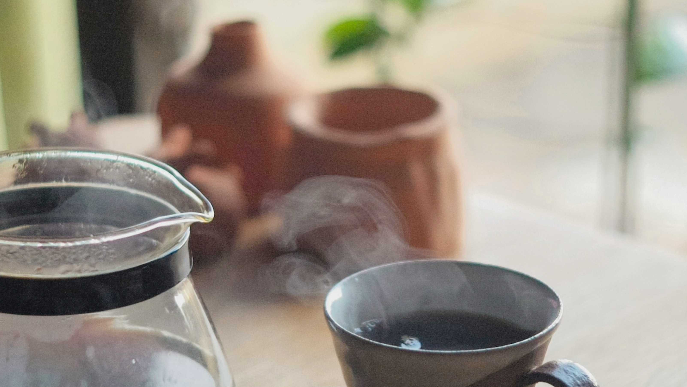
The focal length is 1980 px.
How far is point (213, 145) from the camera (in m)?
0.956
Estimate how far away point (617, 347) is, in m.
0.846
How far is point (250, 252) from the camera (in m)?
0.945
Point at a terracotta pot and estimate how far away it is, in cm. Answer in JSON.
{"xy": [235, 106], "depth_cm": 95.2}
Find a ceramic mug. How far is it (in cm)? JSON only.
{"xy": [451, 383], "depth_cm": 69.6}
